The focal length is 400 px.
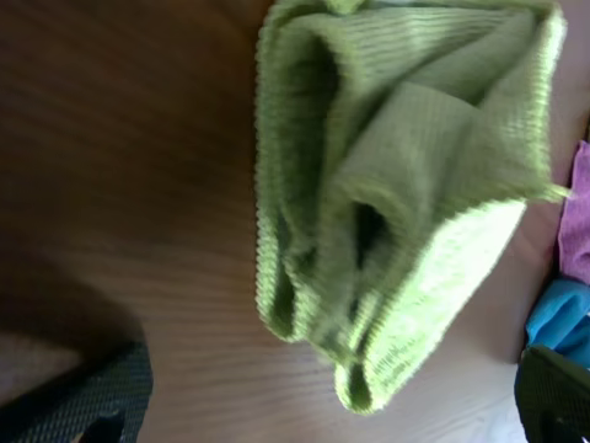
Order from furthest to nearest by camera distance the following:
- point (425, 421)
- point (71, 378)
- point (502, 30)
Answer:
point (425, 421) > point (502, 30) > point (71, 378)

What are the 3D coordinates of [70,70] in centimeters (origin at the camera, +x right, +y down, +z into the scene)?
(-4.1, -2.8, 7.7)

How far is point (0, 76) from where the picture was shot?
71 mm

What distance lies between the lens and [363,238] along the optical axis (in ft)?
0.298

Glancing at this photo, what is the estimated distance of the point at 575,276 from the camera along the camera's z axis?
0.463m

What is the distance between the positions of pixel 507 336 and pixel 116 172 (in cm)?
42.9

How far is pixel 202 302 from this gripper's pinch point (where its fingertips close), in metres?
0.039

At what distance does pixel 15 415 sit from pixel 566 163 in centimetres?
47.2

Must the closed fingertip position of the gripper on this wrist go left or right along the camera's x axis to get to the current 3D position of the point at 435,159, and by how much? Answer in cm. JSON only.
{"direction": "right", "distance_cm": 2.4}

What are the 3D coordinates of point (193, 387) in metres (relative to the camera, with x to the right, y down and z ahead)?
(-0.029, 0.048, 0.119)

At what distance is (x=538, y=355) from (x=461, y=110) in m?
0.060

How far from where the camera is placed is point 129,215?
92 mm

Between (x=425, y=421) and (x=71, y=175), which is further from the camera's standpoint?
(x=425, y=421)

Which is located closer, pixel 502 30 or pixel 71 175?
pixel 71 175

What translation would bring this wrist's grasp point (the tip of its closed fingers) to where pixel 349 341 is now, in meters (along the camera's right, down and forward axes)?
(0.007, -0.003, 0.007)

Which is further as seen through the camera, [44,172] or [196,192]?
[196,192]

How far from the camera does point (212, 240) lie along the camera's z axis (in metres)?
0.110

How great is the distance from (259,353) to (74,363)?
0.190ft

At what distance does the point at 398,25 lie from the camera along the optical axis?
108 mm

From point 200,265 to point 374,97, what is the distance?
2.49 inches

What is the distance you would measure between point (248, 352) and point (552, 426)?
0.284 feet

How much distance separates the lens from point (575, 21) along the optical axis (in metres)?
0.294

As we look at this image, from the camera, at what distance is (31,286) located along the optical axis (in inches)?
3.26

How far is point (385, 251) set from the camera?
91 mm

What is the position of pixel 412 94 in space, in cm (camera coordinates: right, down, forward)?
(3.0, -3.2, 9.9)

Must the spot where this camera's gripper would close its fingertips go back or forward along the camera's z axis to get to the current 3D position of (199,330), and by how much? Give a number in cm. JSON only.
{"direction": "forward", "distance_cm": 2.0}

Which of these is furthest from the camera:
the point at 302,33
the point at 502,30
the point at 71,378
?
the point at 502,30
